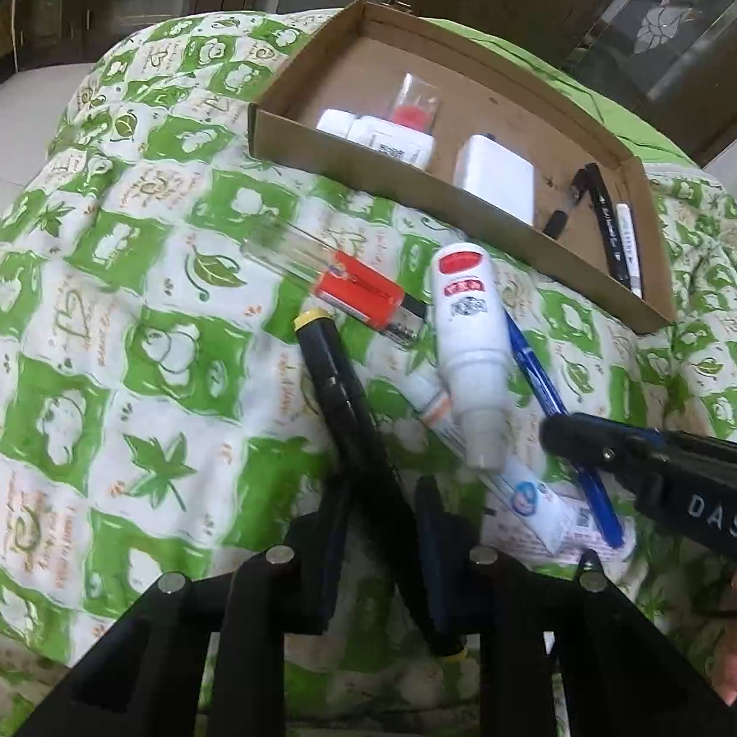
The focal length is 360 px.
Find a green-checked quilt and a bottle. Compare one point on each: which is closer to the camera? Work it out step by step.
Green-checked quilt: at (116, 422), depth ~ 9.5 cm
Bottle: at (475, 358), depth ~ 12.9 cm
Comparison: 9.5 < 12.9
Closer: green-checked quilt
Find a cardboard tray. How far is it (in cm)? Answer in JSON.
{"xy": [495, 93], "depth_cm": 23.2}
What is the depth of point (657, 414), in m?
0.19
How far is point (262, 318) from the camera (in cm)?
12.3
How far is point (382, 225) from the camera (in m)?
0.16
